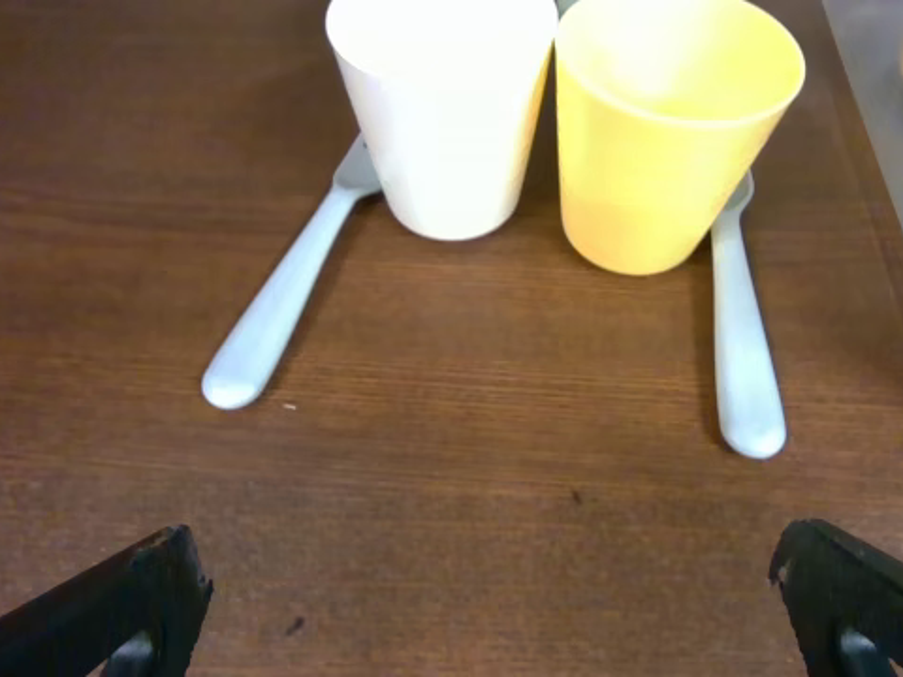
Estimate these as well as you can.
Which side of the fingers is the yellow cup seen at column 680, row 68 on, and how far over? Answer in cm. Right 6.6 centimeters.
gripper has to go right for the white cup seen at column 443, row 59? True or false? False.
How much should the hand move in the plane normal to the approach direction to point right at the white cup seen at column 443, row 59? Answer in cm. Left 2.1 centimeters, up 6.7 centimeters.
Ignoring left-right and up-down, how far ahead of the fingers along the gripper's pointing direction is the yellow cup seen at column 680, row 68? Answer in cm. 17.4 centimeters.
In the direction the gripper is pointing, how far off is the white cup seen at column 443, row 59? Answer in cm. 17.6 centimeters.
